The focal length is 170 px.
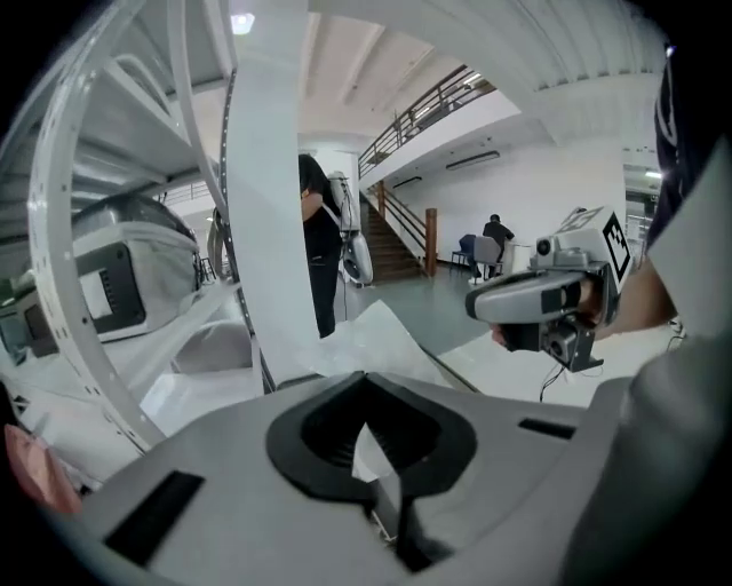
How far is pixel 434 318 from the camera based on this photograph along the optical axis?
1.95 m

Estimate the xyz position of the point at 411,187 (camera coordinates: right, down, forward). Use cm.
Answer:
(133.7, -322.6, 481.3)

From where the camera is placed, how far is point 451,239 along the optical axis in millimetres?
4182

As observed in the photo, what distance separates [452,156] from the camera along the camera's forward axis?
119.18 inches

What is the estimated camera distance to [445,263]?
15.008 feet

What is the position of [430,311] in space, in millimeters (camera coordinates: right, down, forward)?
(796, 281, 2109)

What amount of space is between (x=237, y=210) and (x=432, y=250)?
3386 mm

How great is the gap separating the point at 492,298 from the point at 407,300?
241.1 centimetres

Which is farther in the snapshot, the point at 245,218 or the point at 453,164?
the point at 453,164

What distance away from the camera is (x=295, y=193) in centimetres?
46.1

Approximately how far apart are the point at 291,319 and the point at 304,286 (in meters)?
0.13

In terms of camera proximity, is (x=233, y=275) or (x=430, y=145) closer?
(x=233, y=275)

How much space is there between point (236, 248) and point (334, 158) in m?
2.74

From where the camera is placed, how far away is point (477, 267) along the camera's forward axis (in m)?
2.99

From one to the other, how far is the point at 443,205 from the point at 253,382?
5011 mm

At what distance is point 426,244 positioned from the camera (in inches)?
131.22

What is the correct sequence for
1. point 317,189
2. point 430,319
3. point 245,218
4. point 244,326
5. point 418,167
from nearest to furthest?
point 245,218
point 244,326
point 317,189
point 430,319
point 418,167

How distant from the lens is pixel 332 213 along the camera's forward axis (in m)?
1.03

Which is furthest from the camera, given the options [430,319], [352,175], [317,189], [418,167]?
[418,167]

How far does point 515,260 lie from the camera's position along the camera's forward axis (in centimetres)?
253.9

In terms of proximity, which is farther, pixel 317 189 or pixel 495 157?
pixel 495 157

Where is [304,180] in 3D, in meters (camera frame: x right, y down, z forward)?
(-0.358, -0.619, 0.836)

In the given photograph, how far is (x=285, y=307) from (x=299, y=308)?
0.155 ft
